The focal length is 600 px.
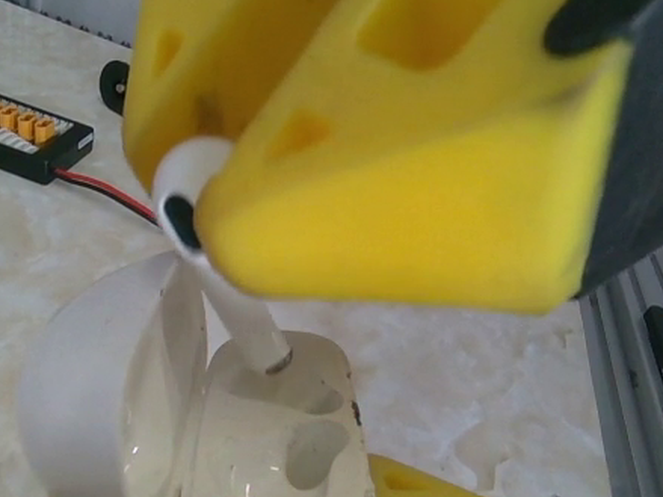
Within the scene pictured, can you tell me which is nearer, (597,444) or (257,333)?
(257,333)

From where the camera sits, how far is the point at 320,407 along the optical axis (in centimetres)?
7.5

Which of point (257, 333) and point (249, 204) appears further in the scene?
point (257, 333)

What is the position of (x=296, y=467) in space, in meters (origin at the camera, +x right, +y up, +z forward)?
(-0.004, -0.026, 0.068)

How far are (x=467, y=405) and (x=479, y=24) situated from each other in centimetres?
32.0

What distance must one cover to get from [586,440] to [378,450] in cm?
13.7

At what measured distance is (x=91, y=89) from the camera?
52.9cm

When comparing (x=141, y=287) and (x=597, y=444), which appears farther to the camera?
(x=597, y=444)

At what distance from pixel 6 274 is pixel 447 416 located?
0.257 m

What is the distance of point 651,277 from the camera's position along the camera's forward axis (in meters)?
0.560

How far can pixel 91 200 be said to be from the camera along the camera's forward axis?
391mm

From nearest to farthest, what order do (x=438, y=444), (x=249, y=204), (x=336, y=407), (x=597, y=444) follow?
(x=249, y=204) < (x=336, y=407) < (x=438, y=444) < (x=597, y=444)

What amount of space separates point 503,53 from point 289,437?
0.047 m

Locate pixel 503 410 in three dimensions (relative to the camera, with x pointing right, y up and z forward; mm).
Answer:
(99, -94, 352)

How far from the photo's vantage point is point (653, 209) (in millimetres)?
66

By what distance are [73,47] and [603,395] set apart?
1.872 feet

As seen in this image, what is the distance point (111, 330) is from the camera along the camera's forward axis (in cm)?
6.0

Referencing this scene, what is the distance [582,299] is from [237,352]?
0.465m

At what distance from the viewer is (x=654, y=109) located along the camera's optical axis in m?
0.051

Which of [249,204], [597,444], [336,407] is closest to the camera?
[249,204]

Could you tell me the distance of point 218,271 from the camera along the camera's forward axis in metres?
0.062

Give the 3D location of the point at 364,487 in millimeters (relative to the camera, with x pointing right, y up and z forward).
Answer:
(3, -25, 63)

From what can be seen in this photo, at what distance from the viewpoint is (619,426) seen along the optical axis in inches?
15.12
